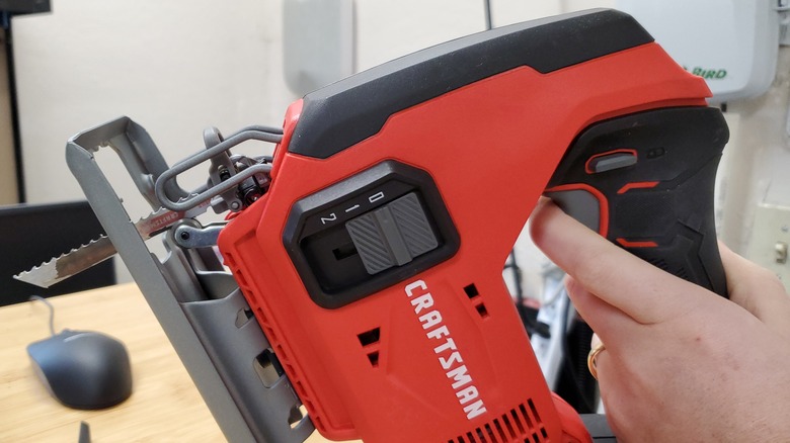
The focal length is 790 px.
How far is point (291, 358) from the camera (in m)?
0.38
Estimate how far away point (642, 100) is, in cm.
36.8
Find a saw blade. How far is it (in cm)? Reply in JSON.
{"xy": [101, 248], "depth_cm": 37.3}
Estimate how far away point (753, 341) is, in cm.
35.0
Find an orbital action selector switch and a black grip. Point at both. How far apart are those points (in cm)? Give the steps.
Orbital action selector switch: pixel (368, 233), depth ≈ 35.9 cm
Black grip: pixel (651, 187), depth ≈ 38.5 cm
Difference across the image ≈ 13.9 cm
Depth difference = 38.5 − 35.9 = 2.6 cm
Distance = √(difference across the image² + depth difference²) = √(13.9² + 2.6²) = 14.1 cm
